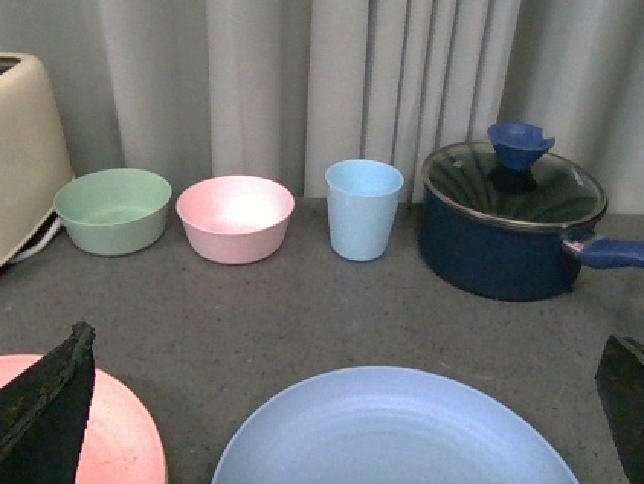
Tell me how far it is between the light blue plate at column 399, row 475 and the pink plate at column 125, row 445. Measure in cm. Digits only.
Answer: 17.6
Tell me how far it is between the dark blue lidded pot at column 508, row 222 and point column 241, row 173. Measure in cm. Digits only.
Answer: 30.7
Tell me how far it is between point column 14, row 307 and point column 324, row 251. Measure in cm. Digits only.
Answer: 29.3
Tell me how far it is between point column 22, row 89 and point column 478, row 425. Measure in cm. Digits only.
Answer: 49.7
